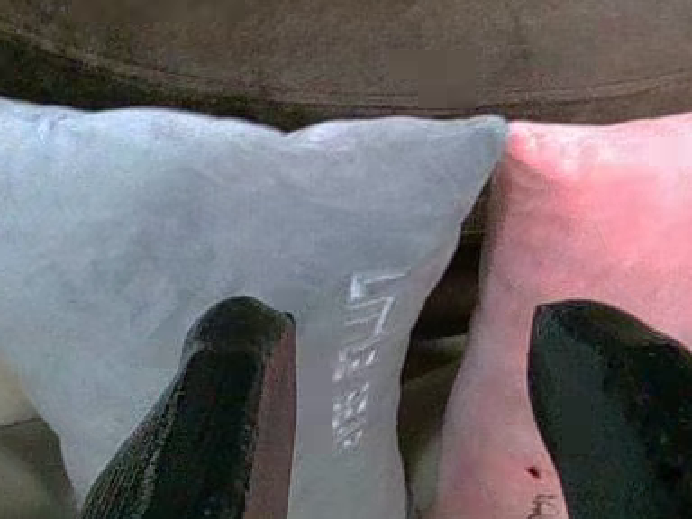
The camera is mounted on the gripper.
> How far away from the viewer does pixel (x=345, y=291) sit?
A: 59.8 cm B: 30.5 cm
B
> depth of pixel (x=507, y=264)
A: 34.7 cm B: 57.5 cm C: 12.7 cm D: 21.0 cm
A
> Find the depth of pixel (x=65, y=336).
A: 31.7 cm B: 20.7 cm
A
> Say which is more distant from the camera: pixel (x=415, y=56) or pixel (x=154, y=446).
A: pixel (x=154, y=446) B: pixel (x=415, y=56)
B
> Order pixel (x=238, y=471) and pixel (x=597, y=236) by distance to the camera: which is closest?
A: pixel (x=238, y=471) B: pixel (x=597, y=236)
A
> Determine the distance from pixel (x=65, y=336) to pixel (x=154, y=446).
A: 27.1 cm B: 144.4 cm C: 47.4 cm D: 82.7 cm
A
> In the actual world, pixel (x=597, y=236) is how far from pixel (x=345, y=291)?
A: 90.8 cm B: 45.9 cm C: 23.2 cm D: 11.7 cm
D
